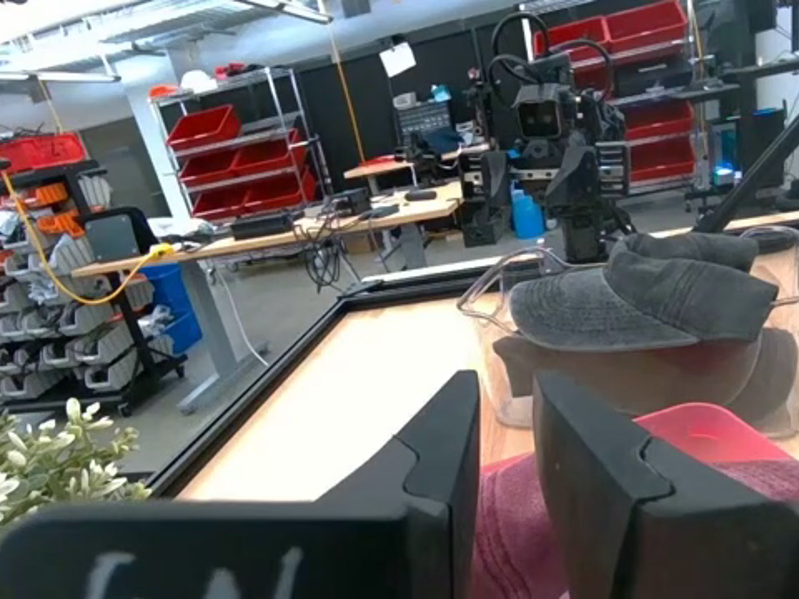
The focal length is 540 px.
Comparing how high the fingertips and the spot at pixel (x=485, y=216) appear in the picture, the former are lower.
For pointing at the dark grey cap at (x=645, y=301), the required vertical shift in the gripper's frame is down.
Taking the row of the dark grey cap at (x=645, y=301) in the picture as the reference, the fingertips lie below it.
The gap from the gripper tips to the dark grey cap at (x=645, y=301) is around 11 inches.
